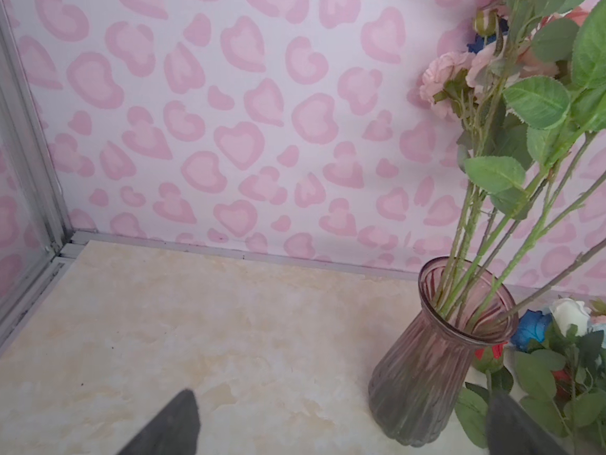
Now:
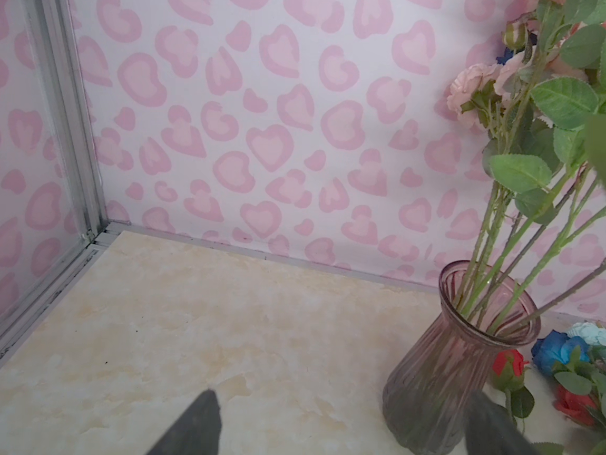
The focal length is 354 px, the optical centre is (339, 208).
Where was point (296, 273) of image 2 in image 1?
[276, 271]
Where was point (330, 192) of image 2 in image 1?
[305, 187]
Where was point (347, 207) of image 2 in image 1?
[324, 201]
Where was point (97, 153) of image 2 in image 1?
[53, 161]
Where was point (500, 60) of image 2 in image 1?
[471, 48]
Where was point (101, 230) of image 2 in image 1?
[66, 240]
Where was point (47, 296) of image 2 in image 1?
[12, 318]
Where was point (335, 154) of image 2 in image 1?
[308, 148]
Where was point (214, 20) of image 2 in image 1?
[168, 14]
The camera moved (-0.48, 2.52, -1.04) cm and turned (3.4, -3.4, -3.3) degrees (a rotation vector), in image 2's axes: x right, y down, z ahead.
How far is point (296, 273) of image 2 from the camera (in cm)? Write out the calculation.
In image 1: (276, 271)
Lens distortion: small
Corrected for the turn = (276, 271) rotated by (-3.4, 3.4, 3.3) degrees = (293, 289)
Shift in y = 289 - 273 = 16 px
Pixels from centre = 289 - 208 = 81 px
Depth = (focal length · move down - pixels from centre · move ahead) / shift = (354 · 2.52 - 81 · (-1.04)) / 16 = (892.08 - (-84.24)) / 16 = 976.32 / 16 = 61.0 cm
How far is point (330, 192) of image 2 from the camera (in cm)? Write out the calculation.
In image 1: (305, 187)
Lens distortion: small
Corrected for the turn = (305, 187) rotated by (-3.4, 3.4, 3.3) degrees = (327, 207)
Shift in y = 207 - 192 = 15 px
Pixels from centre = 207 - 208 = -1 px
Depth = (focal length · move down - pixels from centre · move ahead) / shift = (354 · 2.52 - (-1) · (-1.04)) / 15 = (892.08 - 1.04) / 15 = 891.04 / 15 = 59.4 cm
